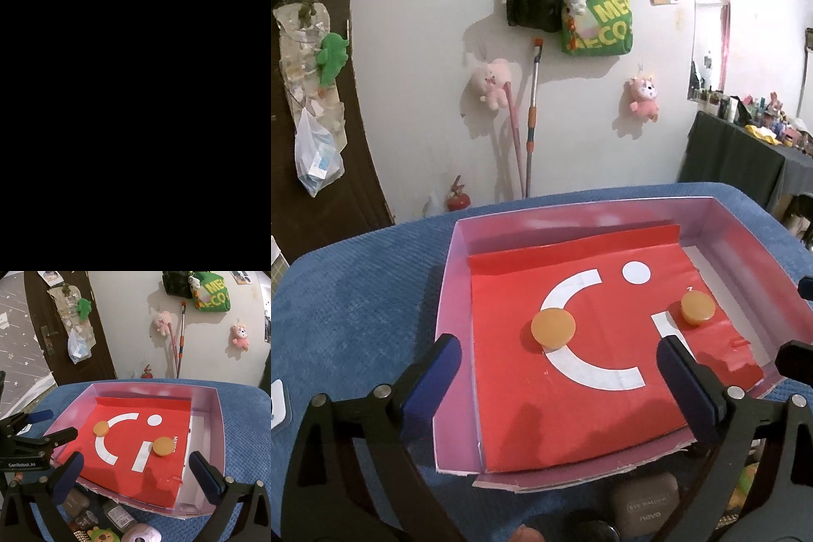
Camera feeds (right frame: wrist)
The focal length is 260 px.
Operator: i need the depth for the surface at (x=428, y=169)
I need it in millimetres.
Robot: 1186 mm.
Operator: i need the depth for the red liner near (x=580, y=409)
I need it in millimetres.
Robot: 178 mm.
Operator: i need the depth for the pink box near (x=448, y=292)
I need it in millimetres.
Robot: 191 mm.
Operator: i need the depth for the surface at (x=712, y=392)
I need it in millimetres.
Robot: 62 mm.
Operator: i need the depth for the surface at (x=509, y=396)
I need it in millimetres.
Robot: 187 mm.
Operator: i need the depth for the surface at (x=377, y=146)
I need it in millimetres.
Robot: 1012 mm.
